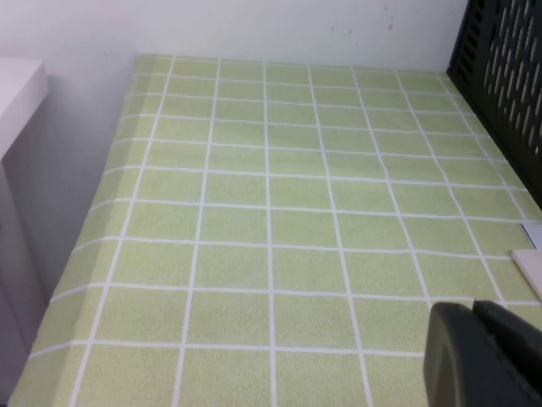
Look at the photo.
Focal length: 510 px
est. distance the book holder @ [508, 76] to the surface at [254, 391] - 37.2 cm
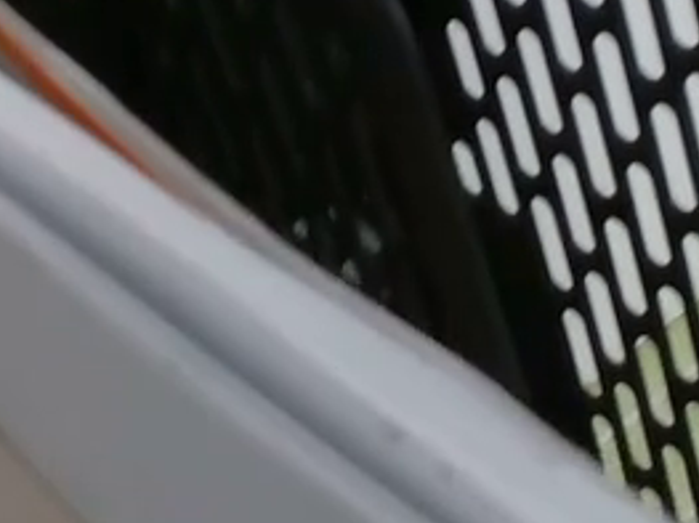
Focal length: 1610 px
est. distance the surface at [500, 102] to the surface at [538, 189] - 2.6 cm
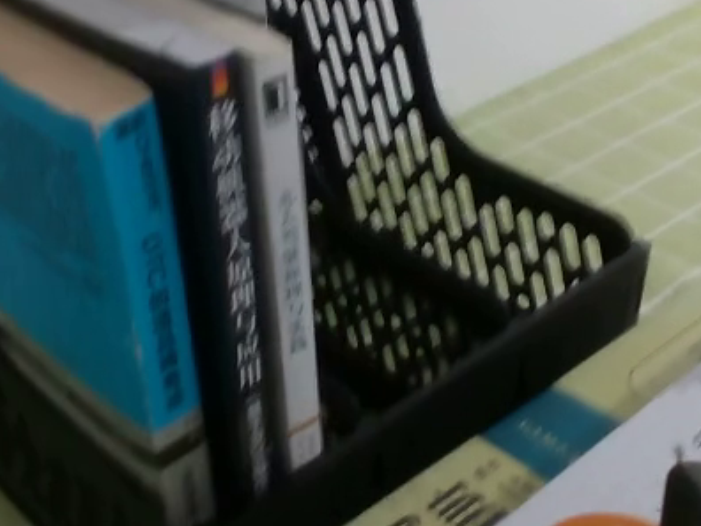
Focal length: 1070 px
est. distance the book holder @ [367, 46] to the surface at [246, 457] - 27.8 cm
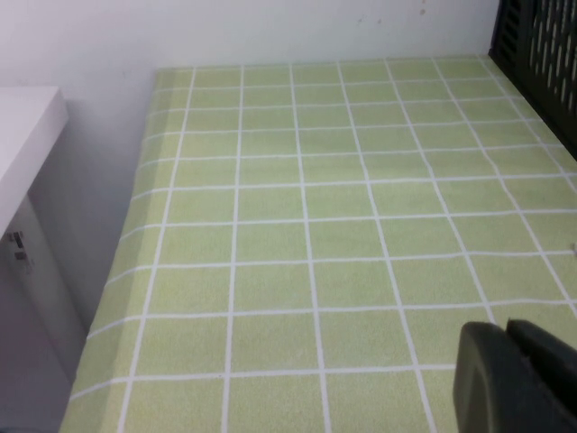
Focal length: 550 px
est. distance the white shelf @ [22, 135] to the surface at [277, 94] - 23.5 cm
